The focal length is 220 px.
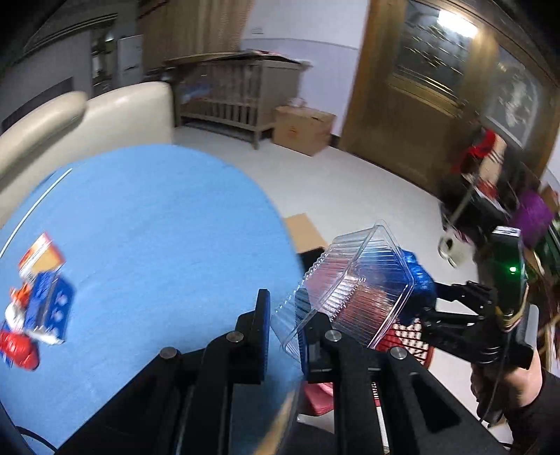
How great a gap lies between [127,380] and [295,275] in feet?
0.770

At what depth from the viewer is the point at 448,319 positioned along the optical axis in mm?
139

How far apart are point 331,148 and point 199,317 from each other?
2.264m

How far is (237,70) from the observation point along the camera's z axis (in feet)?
4.619

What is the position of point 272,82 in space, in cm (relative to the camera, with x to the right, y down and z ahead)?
(-6.1, -135.6, 149.5)

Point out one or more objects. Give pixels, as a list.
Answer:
- wrappers [38, 304]

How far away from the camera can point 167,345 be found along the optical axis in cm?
18.0

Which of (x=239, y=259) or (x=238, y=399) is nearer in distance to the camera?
(x=238, y=399)

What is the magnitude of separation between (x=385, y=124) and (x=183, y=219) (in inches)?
84.74

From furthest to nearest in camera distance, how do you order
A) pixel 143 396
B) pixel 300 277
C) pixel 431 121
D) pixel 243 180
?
pixel 431 121 > pixel 243 180 > pixel 300 277 > pixel 143 396

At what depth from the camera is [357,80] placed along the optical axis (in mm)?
1540

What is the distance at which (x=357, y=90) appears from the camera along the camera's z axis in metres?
1.616

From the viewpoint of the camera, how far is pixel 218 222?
0.307 metres

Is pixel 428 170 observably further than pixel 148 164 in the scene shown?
Yes

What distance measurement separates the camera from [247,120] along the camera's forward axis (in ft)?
5.693

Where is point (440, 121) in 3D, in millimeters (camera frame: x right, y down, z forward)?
(1514, -1111, 1369)

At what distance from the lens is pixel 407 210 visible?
152.0 centimetres

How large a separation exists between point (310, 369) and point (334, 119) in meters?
2.349
